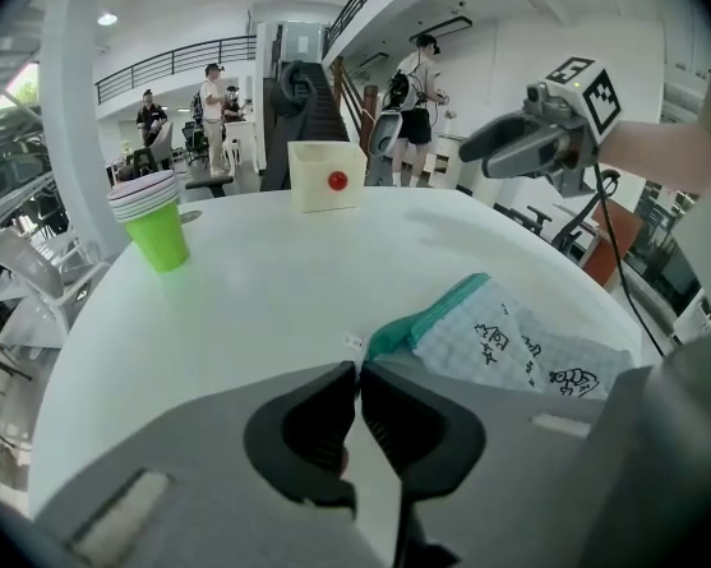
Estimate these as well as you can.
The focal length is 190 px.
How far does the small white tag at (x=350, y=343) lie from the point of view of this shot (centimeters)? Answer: 14.5
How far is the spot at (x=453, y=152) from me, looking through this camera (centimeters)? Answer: 194.4
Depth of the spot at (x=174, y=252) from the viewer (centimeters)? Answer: 16.8
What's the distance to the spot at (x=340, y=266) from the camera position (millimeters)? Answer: 212
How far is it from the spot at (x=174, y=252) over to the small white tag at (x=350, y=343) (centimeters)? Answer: 21.9
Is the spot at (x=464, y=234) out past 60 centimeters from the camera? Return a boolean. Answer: false
